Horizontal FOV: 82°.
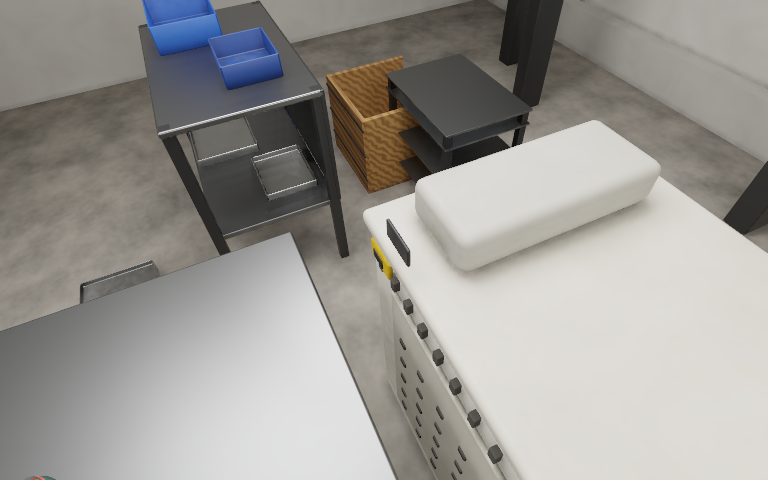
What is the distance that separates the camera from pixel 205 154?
8.202 feet

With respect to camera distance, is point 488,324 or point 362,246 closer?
point 488,324

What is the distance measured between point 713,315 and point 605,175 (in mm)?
389

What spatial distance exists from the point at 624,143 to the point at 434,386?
0.819 metres

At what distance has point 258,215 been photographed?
2.159 m

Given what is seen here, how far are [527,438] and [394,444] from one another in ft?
3.834

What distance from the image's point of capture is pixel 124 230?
277.1 centimetres

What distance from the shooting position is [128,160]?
10.701ft

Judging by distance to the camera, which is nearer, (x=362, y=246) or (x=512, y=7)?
(x=362, y=246)

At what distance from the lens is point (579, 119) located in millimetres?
3348

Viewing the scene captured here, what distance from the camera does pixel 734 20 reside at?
293.5cm

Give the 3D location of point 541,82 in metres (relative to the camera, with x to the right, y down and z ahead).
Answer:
(1.197, -1.197, 3.338)

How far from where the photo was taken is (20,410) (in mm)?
1128

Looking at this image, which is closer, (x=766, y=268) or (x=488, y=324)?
(x=488, y=324)

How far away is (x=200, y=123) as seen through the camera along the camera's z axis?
5.401 feet

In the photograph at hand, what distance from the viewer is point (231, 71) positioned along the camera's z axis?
174.1cm

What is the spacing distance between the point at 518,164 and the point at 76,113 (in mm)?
4049

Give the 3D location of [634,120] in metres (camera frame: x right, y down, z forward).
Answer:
(1.886, -0.900, 3.307)

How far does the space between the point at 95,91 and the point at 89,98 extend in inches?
4.71

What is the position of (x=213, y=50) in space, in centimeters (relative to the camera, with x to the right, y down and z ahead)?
(-70.6, -78.4, 181.8)

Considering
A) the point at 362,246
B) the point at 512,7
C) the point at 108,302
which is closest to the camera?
the point at 108,302

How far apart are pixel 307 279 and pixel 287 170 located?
45.46 inches

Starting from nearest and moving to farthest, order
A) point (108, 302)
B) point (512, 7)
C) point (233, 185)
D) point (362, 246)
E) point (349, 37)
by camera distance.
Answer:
1. point (108, 302)
2. point (233, 185)
3. point (362, 246)
4. point (512, 7)
5. point (349, 37)
